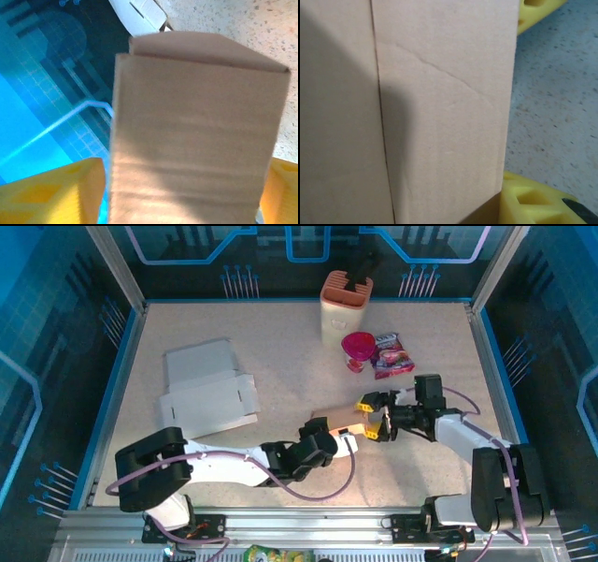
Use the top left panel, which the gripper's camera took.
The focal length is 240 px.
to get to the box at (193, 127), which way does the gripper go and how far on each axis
Right by 0cm; up by 3cm; back by 2cm.
